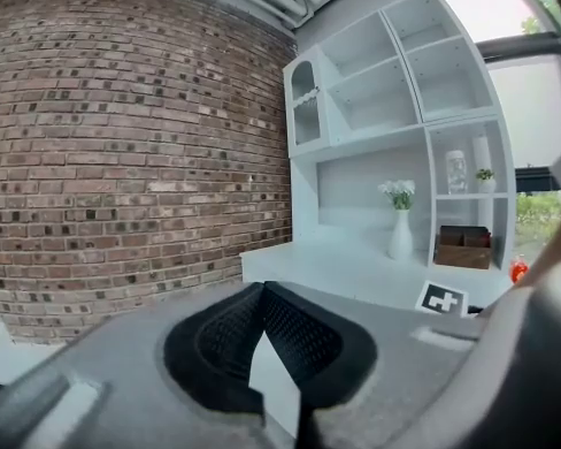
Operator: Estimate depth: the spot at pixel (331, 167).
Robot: Around 108.6cm.
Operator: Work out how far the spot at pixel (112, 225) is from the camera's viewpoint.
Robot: Roughly 53.8cm.
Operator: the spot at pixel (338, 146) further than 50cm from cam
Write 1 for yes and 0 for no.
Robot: 1
